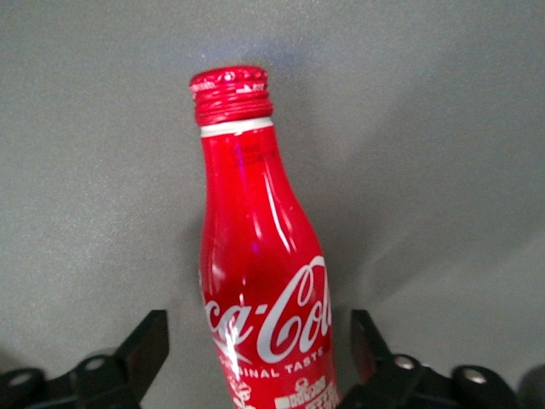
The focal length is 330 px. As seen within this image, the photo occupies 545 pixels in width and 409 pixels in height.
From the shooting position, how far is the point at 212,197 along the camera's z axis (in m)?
0.123

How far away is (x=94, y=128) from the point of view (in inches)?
5.57

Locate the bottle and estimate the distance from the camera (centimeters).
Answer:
(255,256), 11.7 centimeters

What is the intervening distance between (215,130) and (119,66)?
57 millimetres

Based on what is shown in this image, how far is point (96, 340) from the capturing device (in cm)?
16.7

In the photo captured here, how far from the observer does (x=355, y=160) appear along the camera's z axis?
148 mm

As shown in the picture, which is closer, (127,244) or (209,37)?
(209,37)

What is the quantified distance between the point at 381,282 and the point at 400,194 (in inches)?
1.78

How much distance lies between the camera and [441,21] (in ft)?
0.443

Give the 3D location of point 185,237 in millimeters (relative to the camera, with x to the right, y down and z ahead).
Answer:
(-43, 15, 155)

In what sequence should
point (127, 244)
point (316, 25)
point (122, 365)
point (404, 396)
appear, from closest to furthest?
1. point (404, 396)
2. point (122, 365)
3. point (316, 25)
4. point (127, 244)

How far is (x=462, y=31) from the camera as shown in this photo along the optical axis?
13.6 centimetres

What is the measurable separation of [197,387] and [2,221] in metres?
0.126

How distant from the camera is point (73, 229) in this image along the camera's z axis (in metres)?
0.152

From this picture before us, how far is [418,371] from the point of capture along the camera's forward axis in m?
0.092

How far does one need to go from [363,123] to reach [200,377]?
0.153m

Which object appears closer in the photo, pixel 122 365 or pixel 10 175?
pixel 122 365

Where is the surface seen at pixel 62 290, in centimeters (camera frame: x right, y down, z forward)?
(-10.5, 4.2, 16.0)
